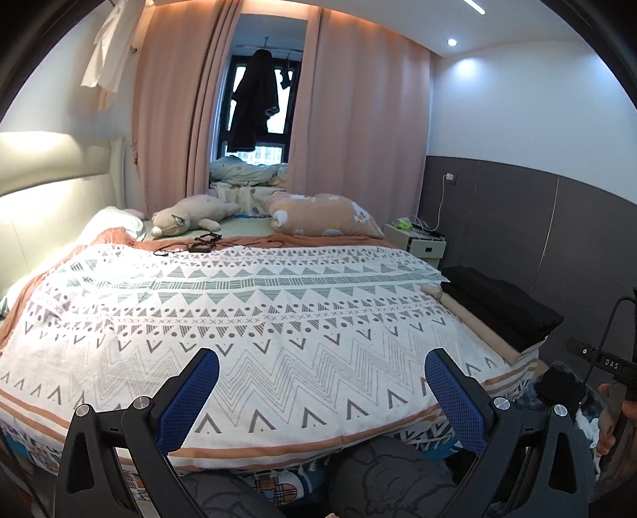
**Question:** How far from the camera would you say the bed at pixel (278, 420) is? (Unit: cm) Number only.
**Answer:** 29.9

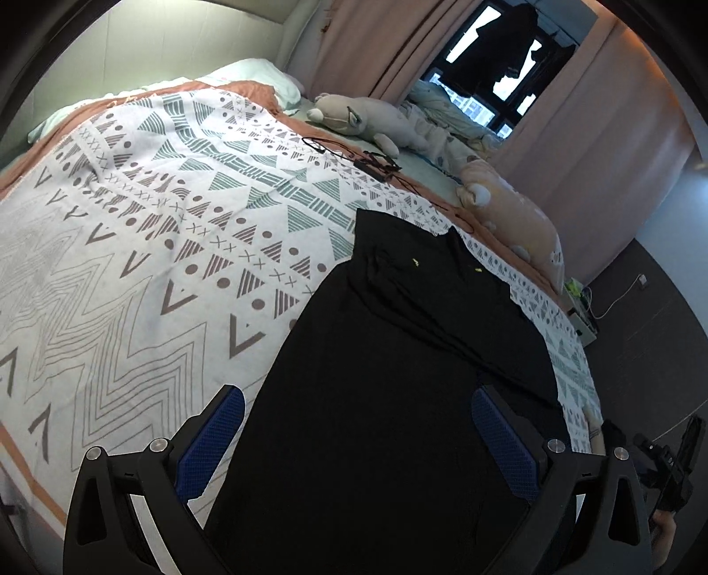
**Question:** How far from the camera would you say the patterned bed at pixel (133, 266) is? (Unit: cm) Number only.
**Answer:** 21.4

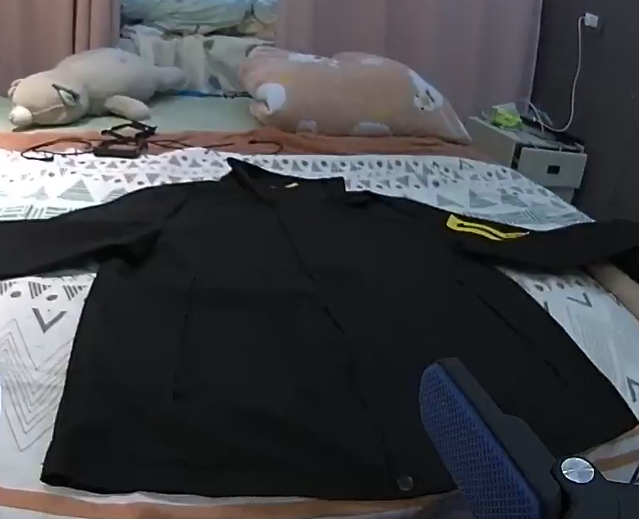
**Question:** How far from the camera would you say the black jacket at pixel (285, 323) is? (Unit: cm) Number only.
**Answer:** 53.6

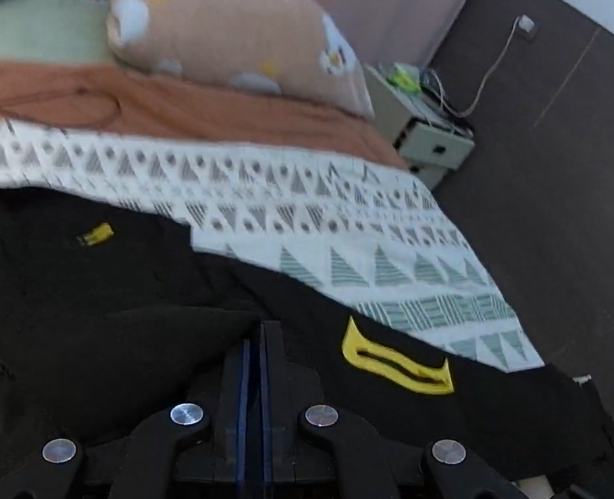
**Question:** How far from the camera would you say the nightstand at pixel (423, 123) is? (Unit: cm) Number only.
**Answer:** 136.6

